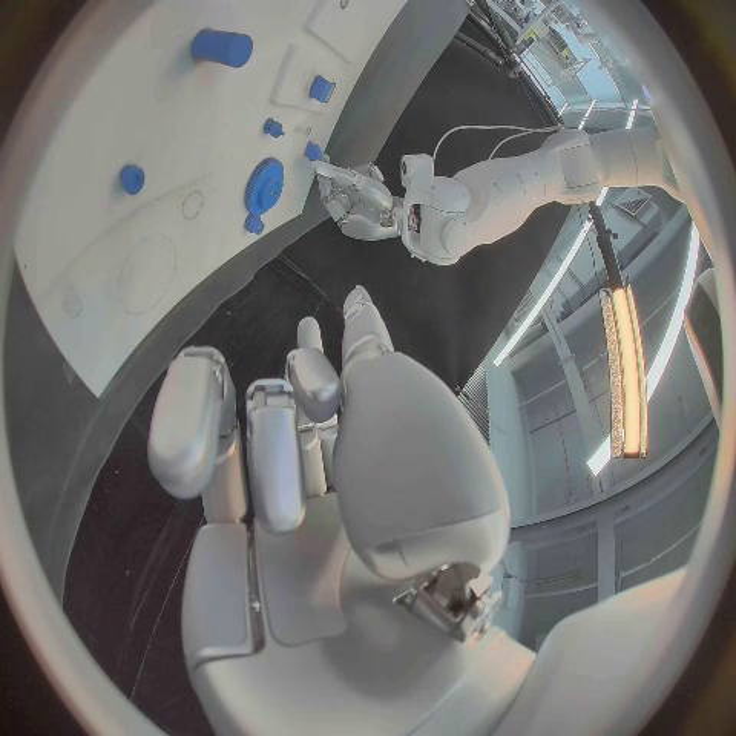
distance from camera to pixel (496, 404)?
It's 73.2in away.

distance from camera to pixel (328, 287)?
It's 40.7in away.

distance from camera to pixel (540, 359)?
It's 90.2in away.

distance from camera to pixel (430, 336)?
It's 43.7in away.

distance from camera to pixel (187, 224)?
It's 5.3in away.

distance from camera to pixel (207, 184)?
It's 5.1in away.

